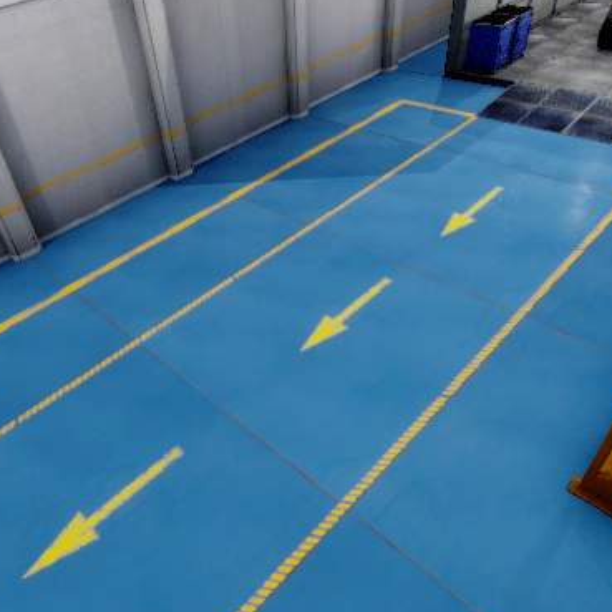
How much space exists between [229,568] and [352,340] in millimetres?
3519

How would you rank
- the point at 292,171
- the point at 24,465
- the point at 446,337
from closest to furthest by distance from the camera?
the point at 24,465 < the point at 446,337 < the point at 292,171

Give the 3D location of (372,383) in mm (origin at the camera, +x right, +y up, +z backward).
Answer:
(810, -1017, -7074)

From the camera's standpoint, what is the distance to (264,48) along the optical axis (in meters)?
12.4

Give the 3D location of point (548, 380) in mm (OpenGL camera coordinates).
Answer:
(2955, -935, -7081)

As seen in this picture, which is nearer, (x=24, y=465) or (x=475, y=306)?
(x=24, y=465)

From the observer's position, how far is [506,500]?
5854 mm

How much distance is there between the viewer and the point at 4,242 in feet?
30.6

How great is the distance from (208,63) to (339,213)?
4.51 metres

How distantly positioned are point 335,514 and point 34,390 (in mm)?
4476

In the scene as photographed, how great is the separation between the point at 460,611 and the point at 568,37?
17070mm

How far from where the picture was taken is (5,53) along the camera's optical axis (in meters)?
8.11

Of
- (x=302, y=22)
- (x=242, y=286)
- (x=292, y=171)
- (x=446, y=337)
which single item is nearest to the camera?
(x=446, y=337)

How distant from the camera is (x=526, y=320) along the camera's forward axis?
26.0 ft

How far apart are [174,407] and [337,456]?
2.20 m

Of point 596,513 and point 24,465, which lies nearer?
point 596,513

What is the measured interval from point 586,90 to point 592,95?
30cm

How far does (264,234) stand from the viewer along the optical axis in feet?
32.3

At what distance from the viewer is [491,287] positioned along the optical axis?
27.9ft

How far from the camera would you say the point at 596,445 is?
636cm

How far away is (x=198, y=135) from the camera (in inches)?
467

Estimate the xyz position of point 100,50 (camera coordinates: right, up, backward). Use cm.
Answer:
(-380, 467, -931)

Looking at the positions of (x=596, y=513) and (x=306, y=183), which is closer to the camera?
(x=596, y=513)
